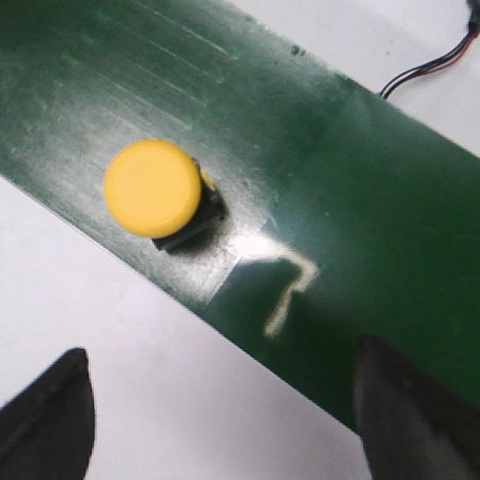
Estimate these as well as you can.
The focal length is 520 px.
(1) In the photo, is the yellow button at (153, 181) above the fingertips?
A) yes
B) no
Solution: A) yes
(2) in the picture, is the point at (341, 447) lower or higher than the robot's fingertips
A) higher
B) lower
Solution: B) lower
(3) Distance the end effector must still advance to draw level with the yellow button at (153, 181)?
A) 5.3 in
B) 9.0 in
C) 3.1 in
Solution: C) 3.1 in
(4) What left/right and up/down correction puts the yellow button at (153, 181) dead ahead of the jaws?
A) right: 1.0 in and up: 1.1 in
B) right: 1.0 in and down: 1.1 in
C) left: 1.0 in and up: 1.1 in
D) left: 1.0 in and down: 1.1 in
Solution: C) left: 1.0 in and up: 1.1 in
